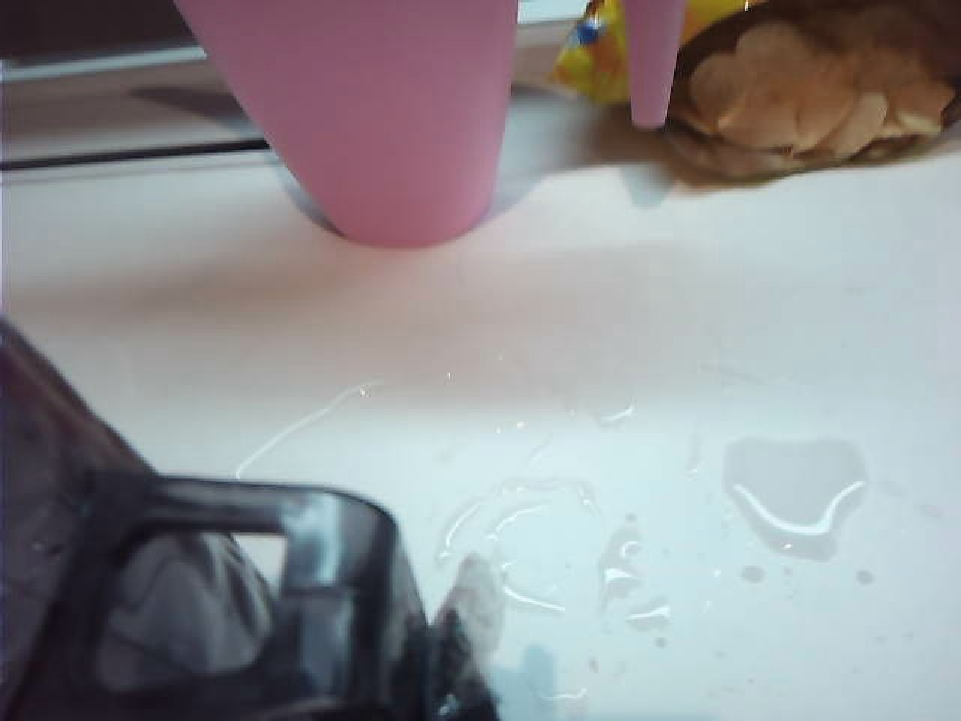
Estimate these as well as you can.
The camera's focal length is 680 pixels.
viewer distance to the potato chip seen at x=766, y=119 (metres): 0.32
